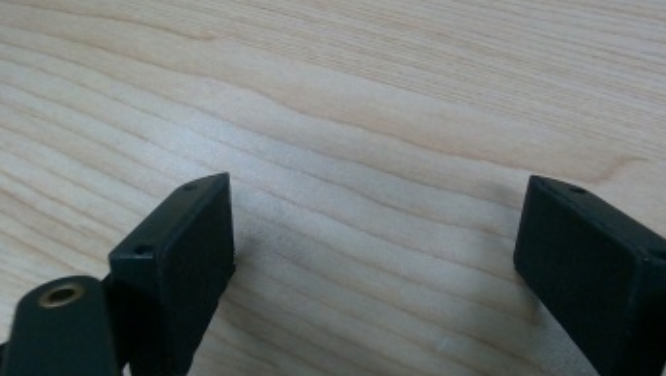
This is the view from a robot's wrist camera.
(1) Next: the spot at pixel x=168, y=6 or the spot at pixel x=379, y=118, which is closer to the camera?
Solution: Weighing the spot at pixel x=168, y=6 against the spot at pixel x=379, y=118 for camera distance, the nearer is the spot at pixel x=379, y=118.
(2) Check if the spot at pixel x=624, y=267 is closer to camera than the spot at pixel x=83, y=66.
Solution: Yes
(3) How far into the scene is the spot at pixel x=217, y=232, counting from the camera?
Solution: The spot at pixel x=217, y=232 has a depth from the camera of 0.081 metres.
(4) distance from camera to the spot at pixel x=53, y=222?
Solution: Along the camera's viewing axis, the spot at pixel x=53, y=222 is 0.110 metres out.
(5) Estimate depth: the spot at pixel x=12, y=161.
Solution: The scene depth at the spot at pixel x=12, y=161 is 0.119 metres.
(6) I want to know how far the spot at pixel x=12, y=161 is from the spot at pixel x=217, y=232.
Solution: From the spot at pixel x=12, y=161 to the spot at pixel x=217, y=232 it is 0.081 metres.
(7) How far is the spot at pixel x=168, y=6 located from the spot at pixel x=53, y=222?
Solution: The direct distance between the spot at pixel x=168, y=6 and the spot at pixel x=53, y=222 works out to 0.085 metres.
